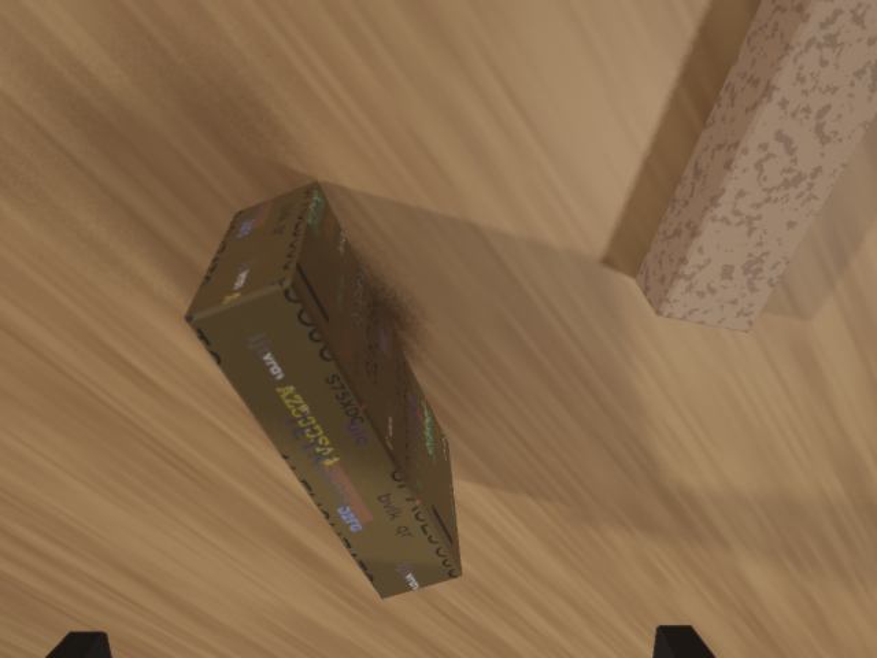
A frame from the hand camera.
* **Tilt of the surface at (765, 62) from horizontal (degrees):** 90°
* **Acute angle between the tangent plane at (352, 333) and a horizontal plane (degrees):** 90°
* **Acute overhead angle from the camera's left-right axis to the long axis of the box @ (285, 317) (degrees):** 70°
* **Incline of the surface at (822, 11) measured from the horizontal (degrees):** 1°
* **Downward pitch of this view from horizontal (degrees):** 57°
